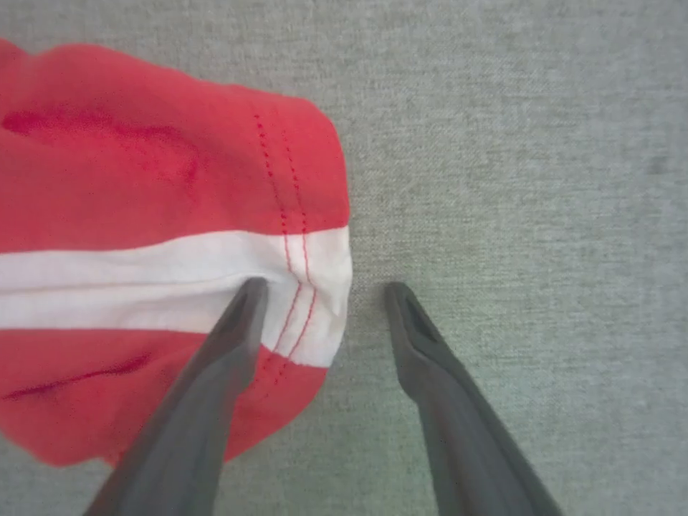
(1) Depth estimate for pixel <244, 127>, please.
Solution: 9.0 cm.
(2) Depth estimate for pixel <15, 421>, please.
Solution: 9.1 cm.
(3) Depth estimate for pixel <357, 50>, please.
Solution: 9.1 cm.
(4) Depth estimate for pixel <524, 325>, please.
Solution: 10.0 cm.
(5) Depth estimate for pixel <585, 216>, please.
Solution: 9.8 cm.
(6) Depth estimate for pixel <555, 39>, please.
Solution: 9.4 cm.
